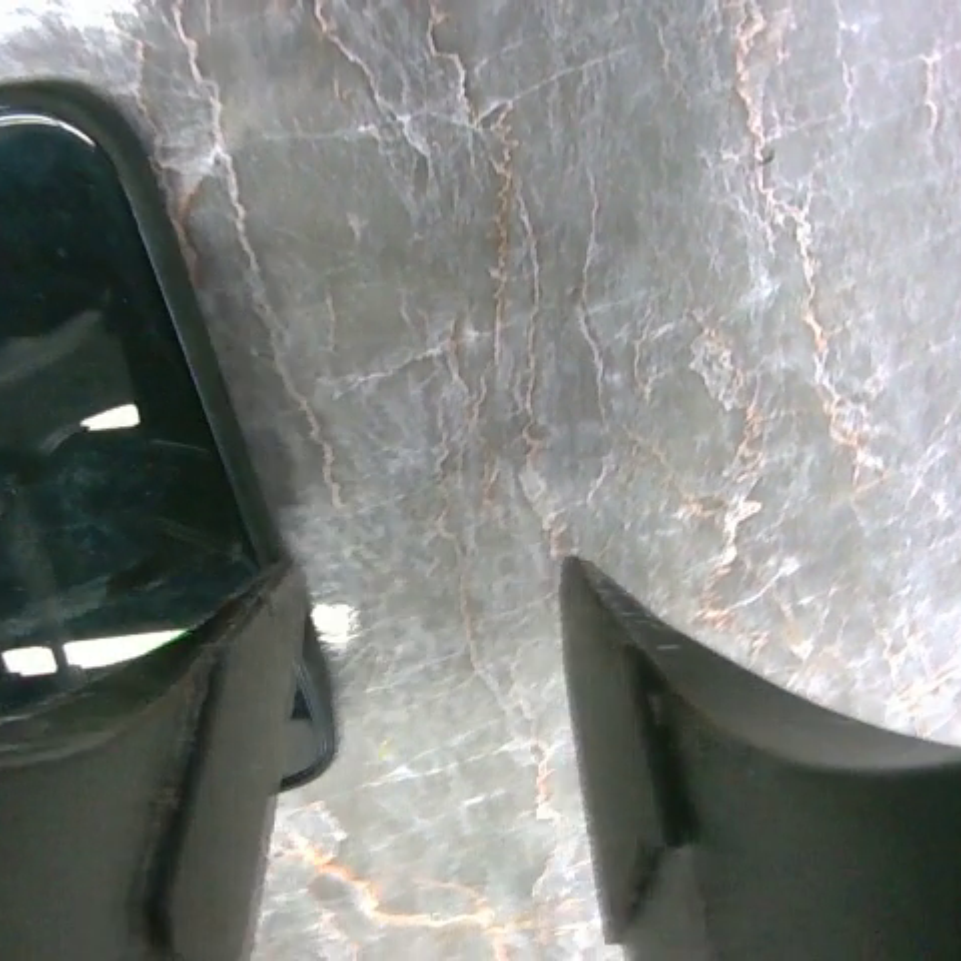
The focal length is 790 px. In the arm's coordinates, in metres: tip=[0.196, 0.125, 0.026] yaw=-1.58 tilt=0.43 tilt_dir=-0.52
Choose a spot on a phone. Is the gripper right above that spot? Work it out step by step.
Phone: pixel (23, 501)
Going straight down, the gripper lands at: (408, 523)
Error right in the image ~ -0.071 m
Error up in the image ~ 0.018 m
Image right, in the arm's axes = (cos(yaw), sin(yaw)) = (cos(-1.58), sin(-1.58)) = (-0.009, -1.000)
Image up, in the arm's axes = (-sin(yaw), cos(yaw)) = (1.000, -0.009)
Move = error right * image right + error up * image up = -0.071 * (-0.009, -1.000) + 0.018 * (1.000, -0.009) = (0.019, 0.071) m
New position = tip + move = (0.196, 0.125) + (0.019, 0.071) = (0.215, 0.196) m
Length of the move = sqrt(0.019**2 + 0.071**2) = 0.073 m
Lined up (within 0.02 m)? 0.073 >= 0.02, so no
